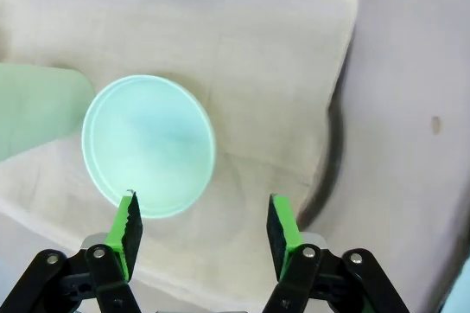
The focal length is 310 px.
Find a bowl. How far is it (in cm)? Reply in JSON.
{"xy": [149, 146], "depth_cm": 28.1}
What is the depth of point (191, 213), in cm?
28.7
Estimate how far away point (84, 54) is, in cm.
30.3
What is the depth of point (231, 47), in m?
0.256
